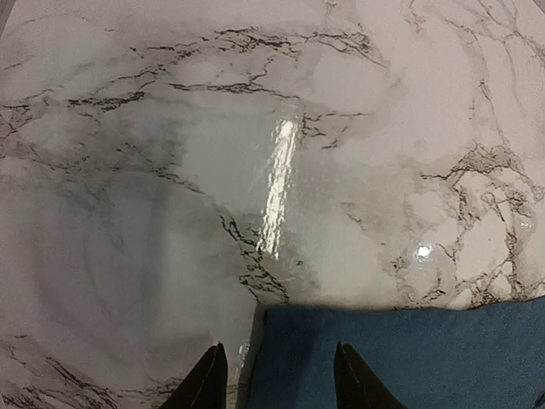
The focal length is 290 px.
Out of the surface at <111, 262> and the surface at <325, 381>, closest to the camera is the surface at <111, 262>.
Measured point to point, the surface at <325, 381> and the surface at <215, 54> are 148 millimetres apart.
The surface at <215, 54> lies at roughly 94 millimetres from the camera.
